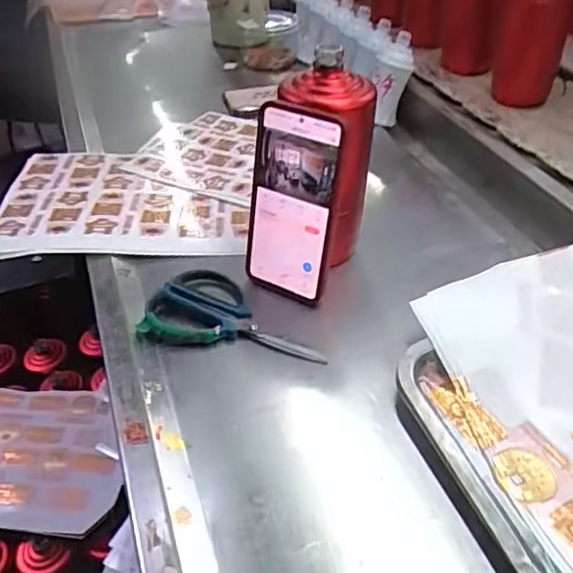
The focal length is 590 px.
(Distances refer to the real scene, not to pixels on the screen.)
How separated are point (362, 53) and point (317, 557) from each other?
2.449 feet

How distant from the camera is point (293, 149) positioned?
0.49 meters

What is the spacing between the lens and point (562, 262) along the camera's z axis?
1.753 feet

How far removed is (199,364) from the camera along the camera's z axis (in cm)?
49.2

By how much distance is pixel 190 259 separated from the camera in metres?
0.60

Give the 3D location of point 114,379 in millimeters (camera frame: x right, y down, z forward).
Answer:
(-133, 73, 461)

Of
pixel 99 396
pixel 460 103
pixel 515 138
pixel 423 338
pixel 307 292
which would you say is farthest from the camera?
pixel 99 396

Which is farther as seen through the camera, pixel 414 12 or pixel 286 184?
pixel 414 12

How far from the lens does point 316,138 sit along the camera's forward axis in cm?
47.7

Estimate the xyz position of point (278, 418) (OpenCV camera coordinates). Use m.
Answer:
(-0.006, 0.099, 0.441)

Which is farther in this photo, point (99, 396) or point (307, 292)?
point (99, 396)

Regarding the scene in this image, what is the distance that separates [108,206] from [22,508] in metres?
0.47

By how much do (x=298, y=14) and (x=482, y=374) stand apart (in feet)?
2.74

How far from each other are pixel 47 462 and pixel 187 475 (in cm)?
57.1

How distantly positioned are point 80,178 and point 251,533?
499 mm

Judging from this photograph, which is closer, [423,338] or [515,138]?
[423,338]

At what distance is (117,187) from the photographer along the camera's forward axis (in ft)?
2.29

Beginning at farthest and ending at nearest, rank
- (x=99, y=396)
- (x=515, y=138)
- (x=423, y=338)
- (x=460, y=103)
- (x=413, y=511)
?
(x=99, y=396), (x=460, y=103), (x=515, y=138), (x=423, y=338), (x=413, y=511)

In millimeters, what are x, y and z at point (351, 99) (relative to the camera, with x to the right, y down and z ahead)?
(55, -158, 501)

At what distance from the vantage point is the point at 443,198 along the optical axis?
69.2cm

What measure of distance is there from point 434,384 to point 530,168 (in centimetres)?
35.8

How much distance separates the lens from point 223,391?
467 mm

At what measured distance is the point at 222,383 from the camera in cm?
47.3
